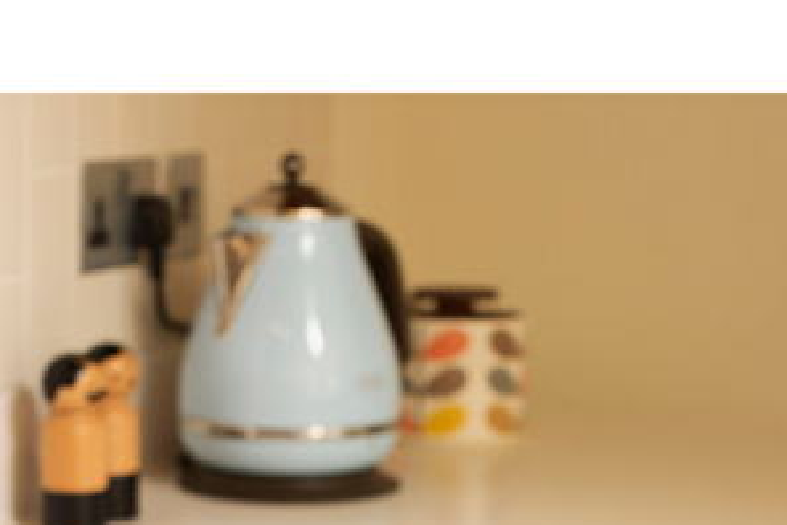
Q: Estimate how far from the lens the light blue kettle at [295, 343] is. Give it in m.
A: roughly 1.83 m
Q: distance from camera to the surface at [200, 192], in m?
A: roughly 2.05 m
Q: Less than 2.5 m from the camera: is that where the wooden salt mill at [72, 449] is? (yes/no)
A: yes
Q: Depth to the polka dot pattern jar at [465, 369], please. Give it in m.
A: roughly 2.12 m
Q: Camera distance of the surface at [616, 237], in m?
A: roughly 2.26 m
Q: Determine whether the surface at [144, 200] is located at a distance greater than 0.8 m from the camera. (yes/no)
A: yes
